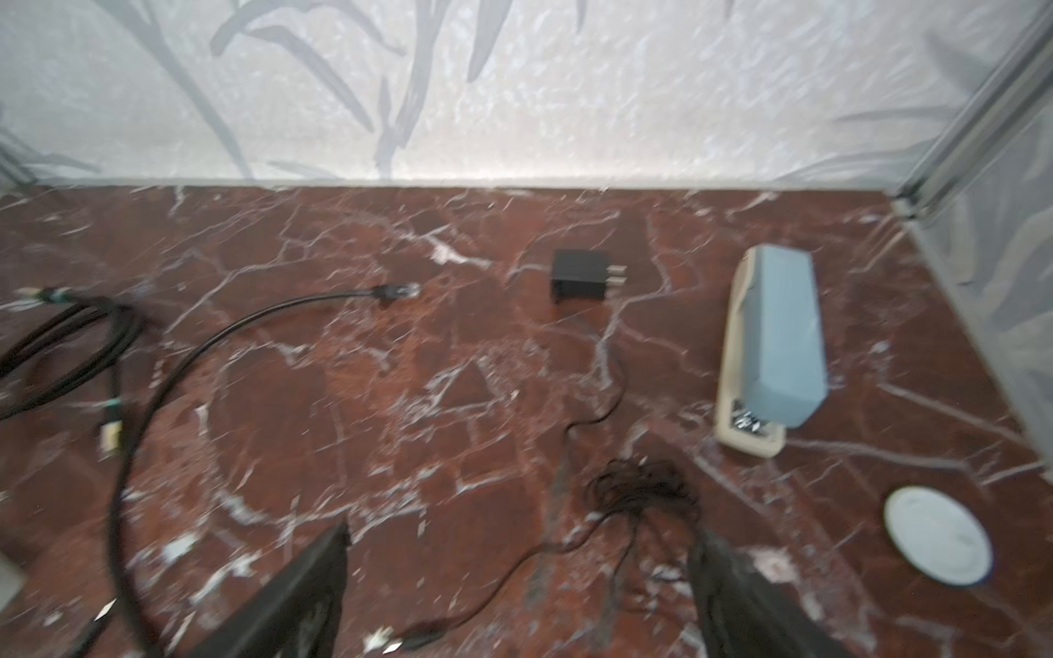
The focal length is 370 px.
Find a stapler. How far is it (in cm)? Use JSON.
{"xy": [772, 341], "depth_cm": 22.3}
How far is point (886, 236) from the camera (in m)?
0.33
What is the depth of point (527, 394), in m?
0.29
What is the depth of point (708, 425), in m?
0.26
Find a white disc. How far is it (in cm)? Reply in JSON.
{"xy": [937, 535], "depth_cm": 21.3}
